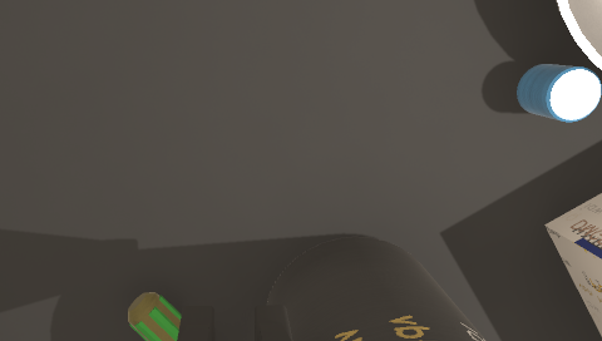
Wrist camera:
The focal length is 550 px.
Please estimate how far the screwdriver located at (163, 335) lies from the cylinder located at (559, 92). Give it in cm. 17 cm
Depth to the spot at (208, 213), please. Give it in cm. 22 cm
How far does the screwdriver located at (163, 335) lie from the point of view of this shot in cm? 22 cm
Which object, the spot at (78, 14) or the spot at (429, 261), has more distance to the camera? the spot at (429, 261)
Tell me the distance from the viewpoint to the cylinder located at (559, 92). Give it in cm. 21 cm
